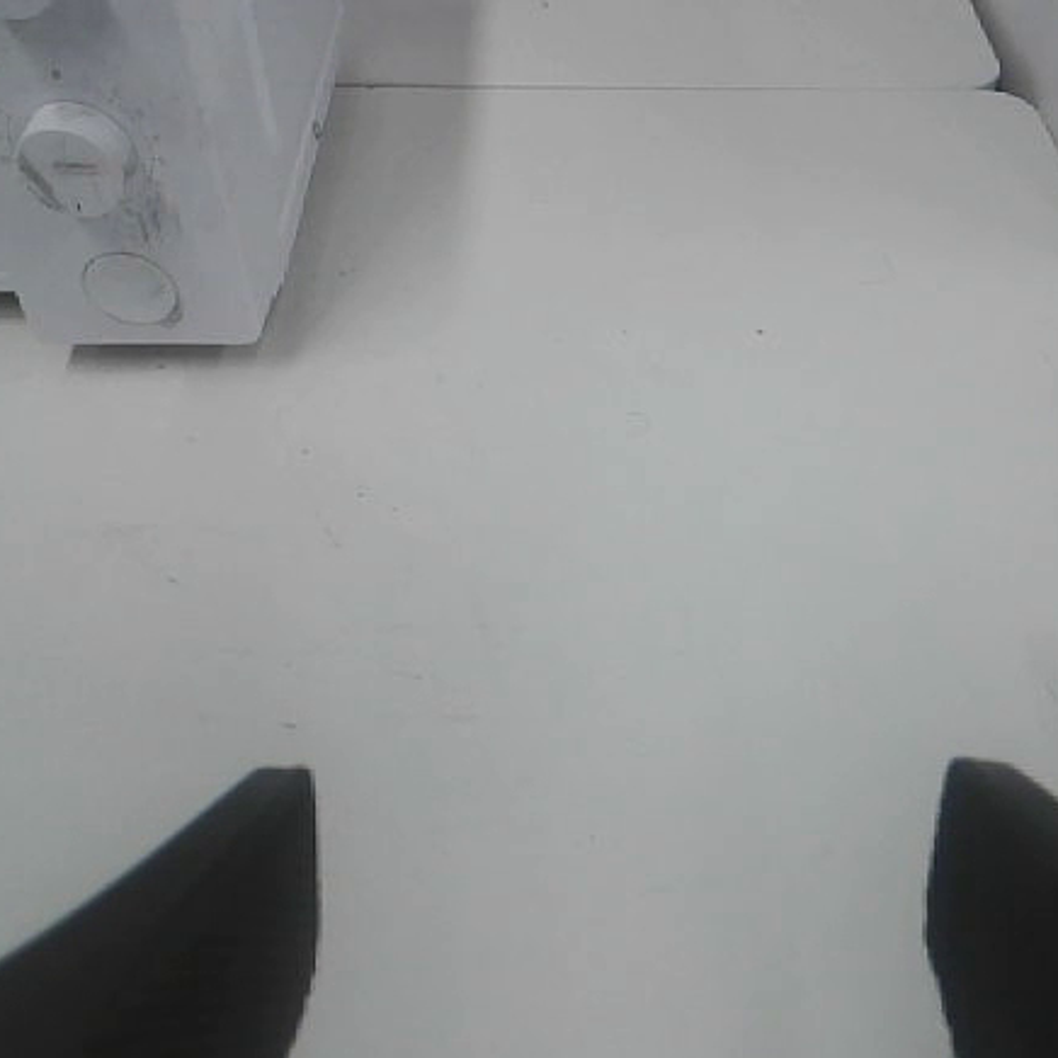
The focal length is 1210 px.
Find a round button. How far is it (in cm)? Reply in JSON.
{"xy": [127, 289], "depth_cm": 48.9}
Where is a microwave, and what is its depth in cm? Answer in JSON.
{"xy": [100, 158], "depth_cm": 42.8}
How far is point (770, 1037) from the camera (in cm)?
34.3
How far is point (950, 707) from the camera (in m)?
0.42
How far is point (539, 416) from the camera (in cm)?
51.2
